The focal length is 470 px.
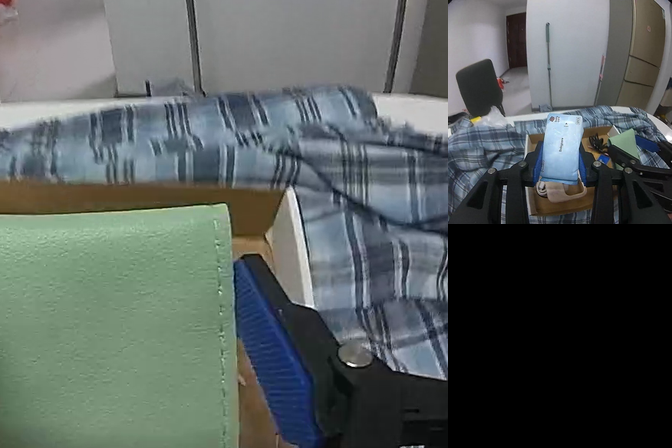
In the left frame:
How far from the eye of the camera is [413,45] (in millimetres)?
1279

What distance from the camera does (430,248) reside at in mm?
250

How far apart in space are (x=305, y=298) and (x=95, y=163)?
173 mm

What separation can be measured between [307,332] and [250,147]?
20.3cm

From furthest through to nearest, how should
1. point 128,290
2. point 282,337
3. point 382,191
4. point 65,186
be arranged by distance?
point 382,191 > point 65,186 > point 128,290 > point 282,337

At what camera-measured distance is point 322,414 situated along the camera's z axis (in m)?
0.077

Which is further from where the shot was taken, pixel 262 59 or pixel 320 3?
pixel 262 59

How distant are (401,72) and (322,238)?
128.0cm

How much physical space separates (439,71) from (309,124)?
1.010 meters

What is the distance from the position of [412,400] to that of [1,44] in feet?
7.367

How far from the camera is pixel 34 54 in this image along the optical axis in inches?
71.20

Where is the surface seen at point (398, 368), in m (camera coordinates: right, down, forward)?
(0.089, 0.073, 0.218)

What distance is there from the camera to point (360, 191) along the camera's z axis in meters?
0.287

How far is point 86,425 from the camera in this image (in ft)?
0.339

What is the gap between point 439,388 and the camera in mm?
84

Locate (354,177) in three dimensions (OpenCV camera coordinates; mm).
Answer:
(83, -26, 288)

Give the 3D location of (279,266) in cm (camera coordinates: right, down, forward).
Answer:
(2.9, 2.2, 24.3)

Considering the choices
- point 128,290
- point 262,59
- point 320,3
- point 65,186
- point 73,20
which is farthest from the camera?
point 73,20

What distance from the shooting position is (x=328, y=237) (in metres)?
0.271

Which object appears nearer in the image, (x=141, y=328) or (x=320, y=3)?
(x=141, y=328)

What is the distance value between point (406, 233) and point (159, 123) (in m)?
0.189

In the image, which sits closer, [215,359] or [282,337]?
[282,337]

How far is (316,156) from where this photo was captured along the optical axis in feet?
0.944
